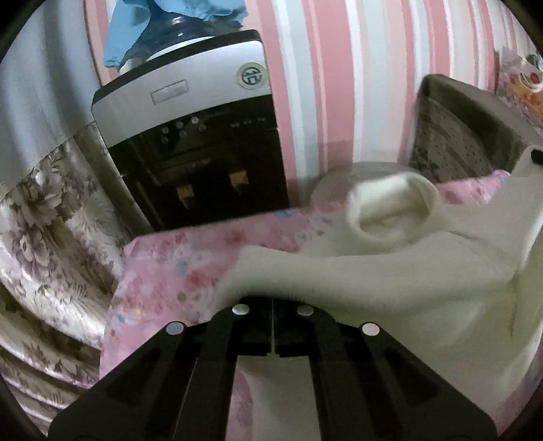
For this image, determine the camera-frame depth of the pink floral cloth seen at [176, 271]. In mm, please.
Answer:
Approximately 283 mm
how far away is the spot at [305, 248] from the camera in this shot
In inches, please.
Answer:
Approximately 11.0 in
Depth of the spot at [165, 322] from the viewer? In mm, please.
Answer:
Approximately 225 mm
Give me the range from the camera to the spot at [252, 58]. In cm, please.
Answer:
Approximately 26.4 cm
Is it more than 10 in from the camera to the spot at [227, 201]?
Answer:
Yes
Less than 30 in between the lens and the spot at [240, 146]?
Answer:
Yes
